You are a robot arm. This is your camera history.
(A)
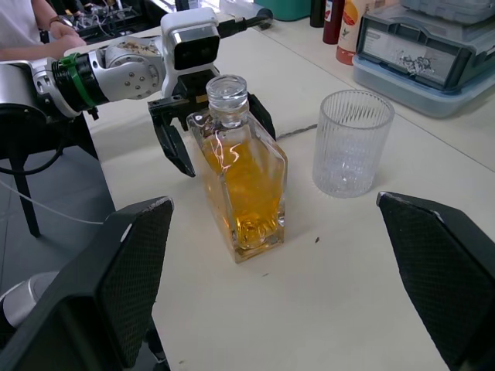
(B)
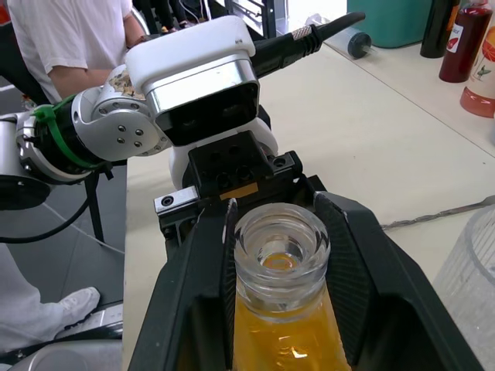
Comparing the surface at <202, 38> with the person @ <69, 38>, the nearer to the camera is the surface at <202, 38>.
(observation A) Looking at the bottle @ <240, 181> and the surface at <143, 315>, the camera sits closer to the surface at <143, 315>.
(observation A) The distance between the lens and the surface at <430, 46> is 0.390 m.
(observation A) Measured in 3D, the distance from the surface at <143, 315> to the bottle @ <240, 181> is 0.153 m.
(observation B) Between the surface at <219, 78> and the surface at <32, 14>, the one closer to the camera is the surface at <219, 78>.
